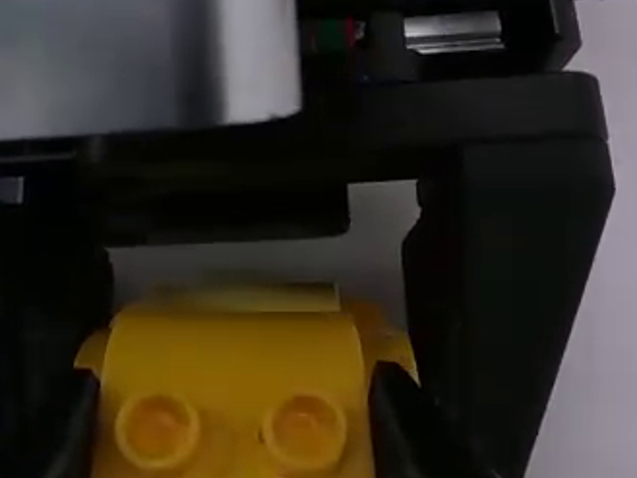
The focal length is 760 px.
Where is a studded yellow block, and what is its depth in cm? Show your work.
Location: (235, 465)
Edges: (97, 439), (368, 439)
Span in the image = 368 - 97 = 271 px
Real span: about 3.1 cm
Depth = focal length * real span / span in the image = 760 * 3.1 / 271 = 8.7 cm
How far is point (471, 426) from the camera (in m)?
0.10
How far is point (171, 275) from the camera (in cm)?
16.7
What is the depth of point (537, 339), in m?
0.10
